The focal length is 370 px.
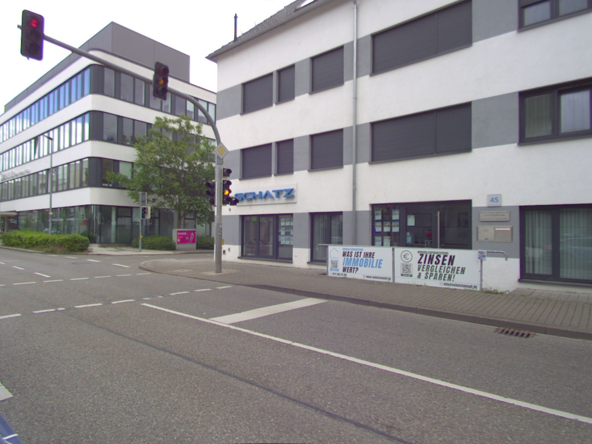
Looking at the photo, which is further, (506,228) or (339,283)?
(339,283)

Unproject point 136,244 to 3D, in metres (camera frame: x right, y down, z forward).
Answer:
(-13.38, 1.86, 30.16)

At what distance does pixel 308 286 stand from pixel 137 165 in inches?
1034

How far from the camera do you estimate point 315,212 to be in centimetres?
1303

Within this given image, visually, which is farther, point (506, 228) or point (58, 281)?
point (58, 281)

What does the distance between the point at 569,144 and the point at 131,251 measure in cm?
3013

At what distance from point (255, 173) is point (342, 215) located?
4669 mm

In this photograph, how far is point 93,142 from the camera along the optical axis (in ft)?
94.3

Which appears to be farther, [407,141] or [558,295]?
[407,141]

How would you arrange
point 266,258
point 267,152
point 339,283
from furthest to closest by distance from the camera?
point 266,258 > point 267,152 > point 339,283

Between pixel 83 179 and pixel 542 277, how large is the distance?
3160cm

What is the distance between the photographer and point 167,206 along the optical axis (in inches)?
1322

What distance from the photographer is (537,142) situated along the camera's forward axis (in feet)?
32.9

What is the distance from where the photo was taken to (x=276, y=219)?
46.9 feet

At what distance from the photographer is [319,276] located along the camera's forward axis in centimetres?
1244

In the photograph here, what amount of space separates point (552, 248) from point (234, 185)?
11.1 meters

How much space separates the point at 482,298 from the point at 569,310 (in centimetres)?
156

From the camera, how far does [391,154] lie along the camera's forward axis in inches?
454

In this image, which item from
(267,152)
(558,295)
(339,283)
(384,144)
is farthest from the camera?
(267,152)

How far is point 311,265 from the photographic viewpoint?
13301mm

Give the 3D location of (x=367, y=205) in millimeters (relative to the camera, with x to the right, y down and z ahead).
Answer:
(2229, -495, 11808)

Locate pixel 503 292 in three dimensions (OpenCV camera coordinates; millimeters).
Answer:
(5121, 1686, 9474)

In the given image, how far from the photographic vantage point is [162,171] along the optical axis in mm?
28369
